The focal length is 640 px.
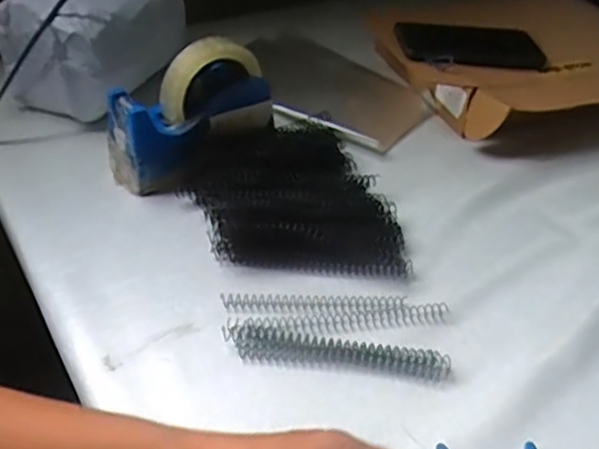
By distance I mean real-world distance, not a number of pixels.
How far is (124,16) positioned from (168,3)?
0.198ft

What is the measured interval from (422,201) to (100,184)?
0.315 metres

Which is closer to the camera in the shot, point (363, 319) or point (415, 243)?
point (363, 319)

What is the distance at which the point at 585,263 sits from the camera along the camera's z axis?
58.3 cm

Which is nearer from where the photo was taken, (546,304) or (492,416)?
(492,416)

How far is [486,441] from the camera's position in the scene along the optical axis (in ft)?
1.439

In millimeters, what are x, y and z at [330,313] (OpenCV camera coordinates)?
(26, 73, 519)

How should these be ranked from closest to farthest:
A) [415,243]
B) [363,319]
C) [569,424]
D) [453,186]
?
1. [569,424]
2. [363,319]
3. [415,243]
4. [453,186]

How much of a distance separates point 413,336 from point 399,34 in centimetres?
39.3

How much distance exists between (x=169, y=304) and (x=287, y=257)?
10.7cm

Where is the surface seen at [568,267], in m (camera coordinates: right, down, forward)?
(0.251, 0.040, 0.579)

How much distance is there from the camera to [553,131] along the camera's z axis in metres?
0.739

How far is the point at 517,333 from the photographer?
519 mm

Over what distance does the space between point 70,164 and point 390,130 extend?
34.1 centimetres

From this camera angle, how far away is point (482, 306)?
1.770ft

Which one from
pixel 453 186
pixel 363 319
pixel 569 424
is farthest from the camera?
pixel 453 186

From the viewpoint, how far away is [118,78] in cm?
65.4

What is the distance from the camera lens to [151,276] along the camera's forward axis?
540 mm

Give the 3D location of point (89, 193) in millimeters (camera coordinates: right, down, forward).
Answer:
(-199, -29, 618)

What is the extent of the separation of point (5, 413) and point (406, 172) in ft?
1.517

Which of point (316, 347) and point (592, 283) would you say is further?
point (592, 283)

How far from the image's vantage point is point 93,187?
62.2 centimetres

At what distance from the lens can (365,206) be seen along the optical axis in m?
0.583
